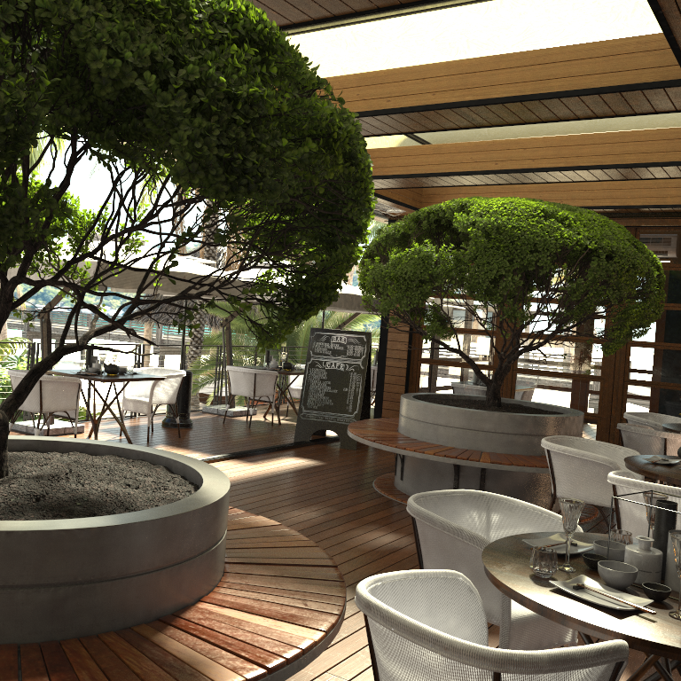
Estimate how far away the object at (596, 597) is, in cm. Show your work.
Edges: (562, 580), (654, 614)
Actual size ≈ 28.7 cm
Size in the image = √((654 - 562)² + (614 - 580)²) = 98 px
Focal length ≈ 790 px
Distance = focal length · actual size / size in the image = 790 · 28.7 / 98 = 231.4 cm
